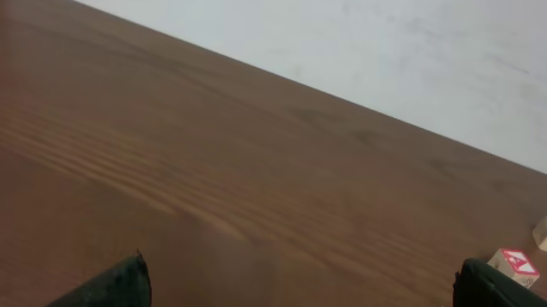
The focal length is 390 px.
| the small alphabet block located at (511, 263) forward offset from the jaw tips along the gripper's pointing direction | 199 mm. |
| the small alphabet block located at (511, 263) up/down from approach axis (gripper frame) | Down by 186 mm. |
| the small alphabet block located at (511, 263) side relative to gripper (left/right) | Right. |
